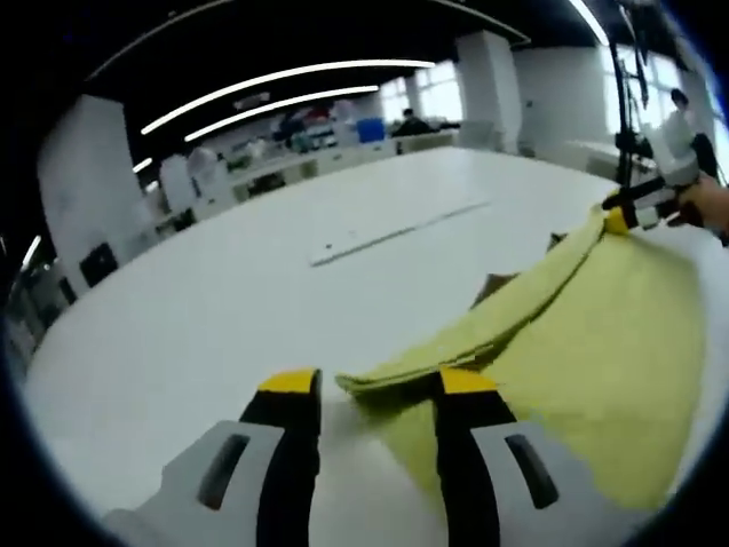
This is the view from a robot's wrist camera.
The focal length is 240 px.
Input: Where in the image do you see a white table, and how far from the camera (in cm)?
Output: x=205, y=308, 22.9 cm
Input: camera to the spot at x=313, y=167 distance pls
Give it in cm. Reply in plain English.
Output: About 210.5 cm.
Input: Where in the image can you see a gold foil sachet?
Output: I don't see the gold foil sachet anywhere in the frame.
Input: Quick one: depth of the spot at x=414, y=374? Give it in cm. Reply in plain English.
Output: The spot at x=414, y=374 sits about 10.9 cm away.
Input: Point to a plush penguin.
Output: This photo doesn't show any plush penguin.
